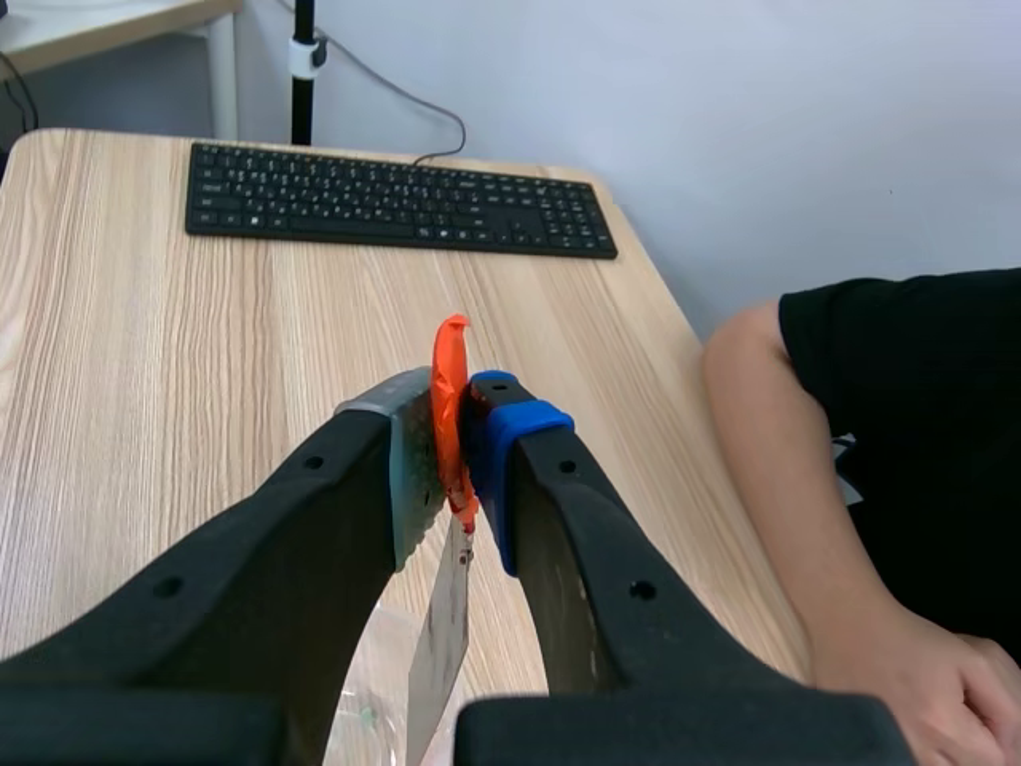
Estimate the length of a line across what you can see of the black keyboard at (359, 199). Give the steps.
Real span ≈ 40.9 cm
Edge pixels: (189, 188), (603, 217)
Span in pixels = √((603 - 189)² + (217 - 188)²) = 415 px
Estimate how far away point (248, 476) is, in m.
0.409
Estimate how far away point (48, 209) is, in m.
0.500
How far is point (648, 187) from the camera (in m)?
0.746
